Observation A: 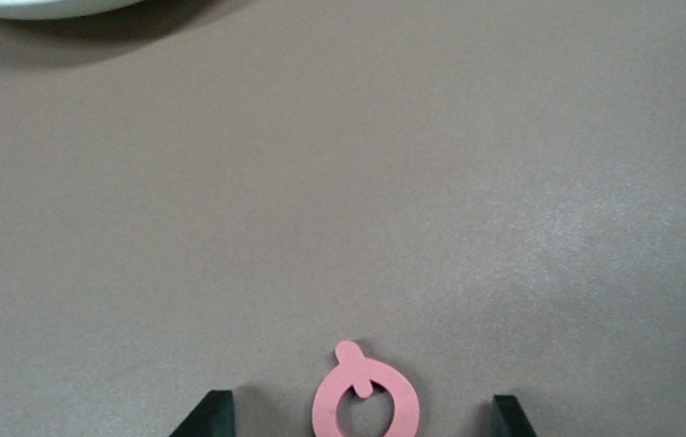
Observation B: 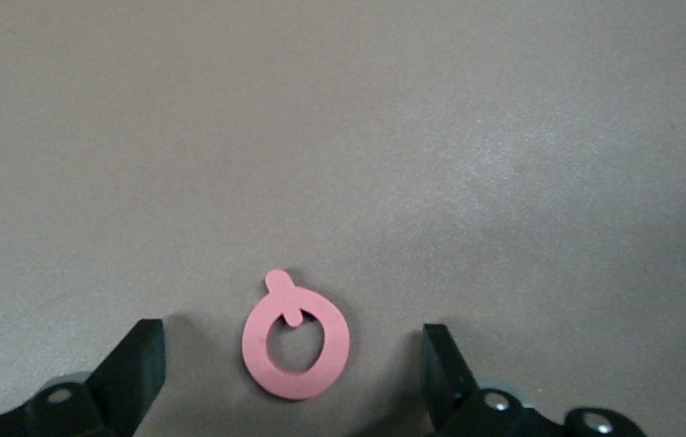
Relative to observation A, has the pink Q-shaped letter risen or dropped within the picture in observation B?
Risen
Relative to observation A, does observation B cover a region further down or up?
Down
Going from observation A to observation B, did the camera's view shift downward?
Yes
